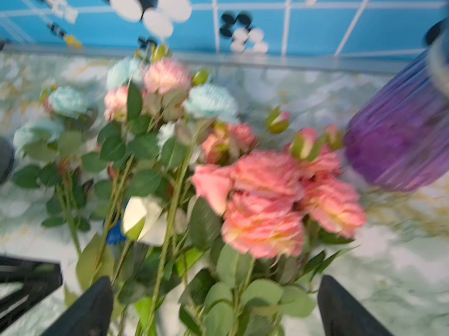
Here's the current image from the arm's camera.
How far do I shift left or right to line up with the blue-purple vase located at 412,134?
175 millimeters to the right.
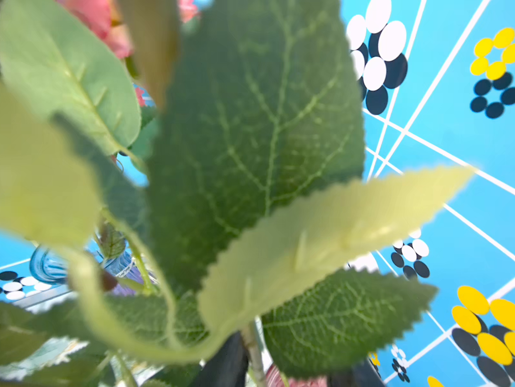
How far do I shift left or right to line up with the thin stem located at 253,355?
10 millimeters to the left.
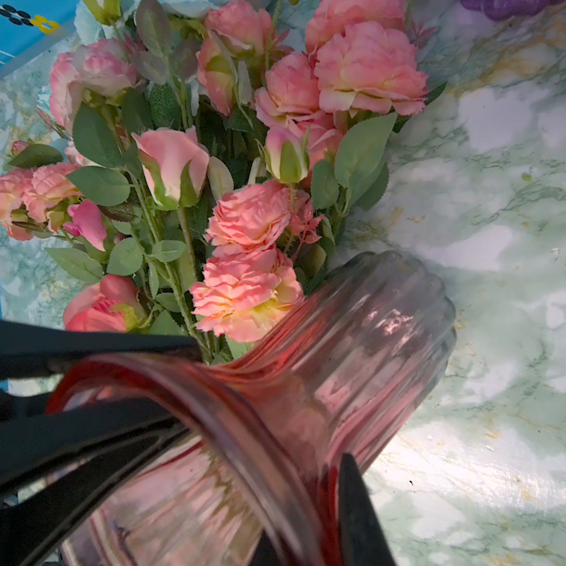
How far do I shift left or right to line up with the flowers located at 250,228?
40 millimeters to the left.
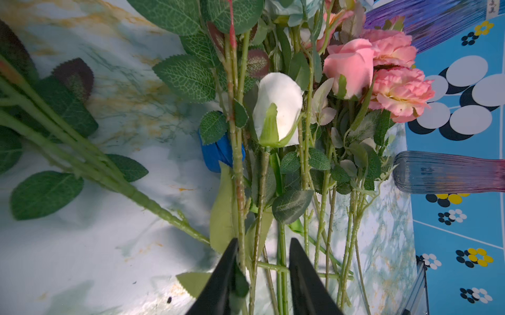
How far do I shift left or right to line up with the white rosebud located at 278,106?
14 millimeters to the right.
